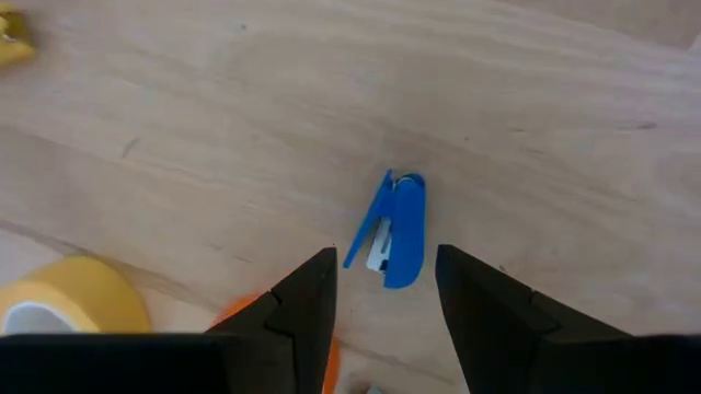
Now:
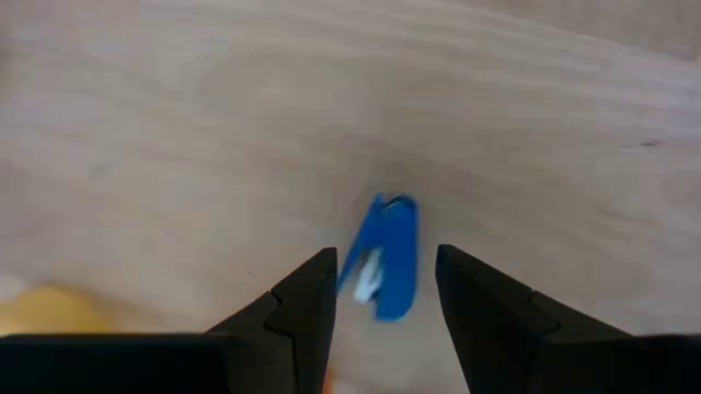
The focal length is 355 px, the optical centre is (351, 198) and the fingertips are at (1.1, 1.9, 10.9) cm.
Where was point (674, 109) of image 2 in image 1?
[673, 95]
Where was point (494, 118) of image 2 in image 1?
[499, 102]
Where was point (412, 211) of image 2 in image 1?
[421, 188]
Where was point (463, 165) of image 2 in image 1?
[470, 146]
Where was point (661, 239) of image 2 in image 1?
[657, 217]
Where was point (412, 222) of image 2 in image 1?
[421, 199]
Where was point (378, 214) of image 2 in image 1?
[390, 189]
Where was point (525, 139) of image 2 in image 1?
[528, 122]
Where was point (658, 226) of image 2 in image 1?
[655, 205]
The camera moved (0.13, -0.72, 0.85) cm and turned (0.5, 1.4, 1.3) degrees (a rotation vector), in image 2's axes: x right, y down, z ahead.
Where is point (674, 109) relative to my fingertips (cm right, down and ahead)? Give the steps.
Same point in image 1: (673, 95)
Lens distortion: small
With the camera's turn undone = (673, 95) rotated by (-0.5, -1.4, -1.3) degrees = (654, 94)
Shift in x = 654 - 674 = -20 px
Pixels from centre = 654 - 351 = 303 px
Depth = (focal length · move right - pixels from centre · move ahead) / shift = (355 · 0.13 - 303 · 0.85) / (-20) = (46.15 - 257.55) / (-20) = -211.4 / (-20) = 10.6 cm
Right of the camera ≈ 9.8 cm
Down from the camera ≈ -2.7 cm
From the fingertips = (right, down, depth) - fingertips = (9.8, -2.7, 10.6) - (1.1, 1.9, 10.9) = (8.7, -4.6, -0.3) cm
If I closed now, would that point be between the fingertips? no
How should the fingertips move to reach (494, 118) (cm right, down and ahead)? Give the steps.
Same point in image 1: (499, 102)
Lens distortion: small
With the camera's turn undone = (499, 102) rotated by (-0.5, -1.4, -1.3) degrees = (486, 103)
Shift in y = 103 - 118 = -15 px
Pixels from centre = 103 - 198 = -95 px
Depth = (focal length · move down - pixels from centre · move ahead) / shift = (355 · (-0.72) - (-95) · 0.85) / (-15) = (-255.6 - (-80.75)) / (-15) = -174.85 / (-15) = 11.7 cm
Right of the camera = (x - centre x) · depth / focal length = (494 - 351) · 11.7 / 355 = 4.7 cm
Down from the camera = (y - centre y) · depth / focal length = (118 - 198) · 11.7 / 355 = -2.6 cm
From the fingertips = (right, down, depth) - fingertips = (4.7, -2.6, 11.7) - (1.1, 1.9, 10.9) = (3.6, -4.5, 0.8) cm
If I closed now, would that point be between the fingertips? no
